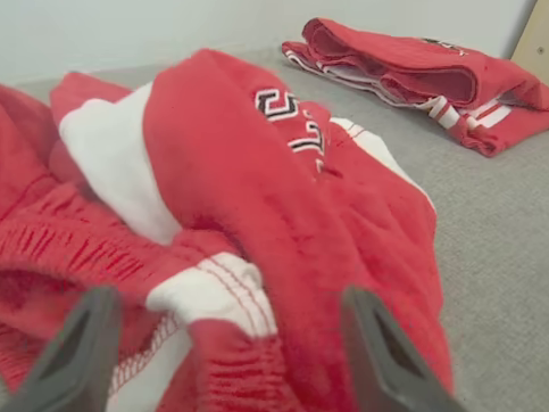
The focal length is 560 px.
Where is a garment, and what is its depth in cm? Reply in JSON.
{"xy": [439, 77], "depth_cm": 38.3}
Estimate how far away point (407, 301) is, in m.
0.151
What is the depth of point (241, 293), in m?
0.117
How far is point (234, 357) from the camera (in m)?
0.109
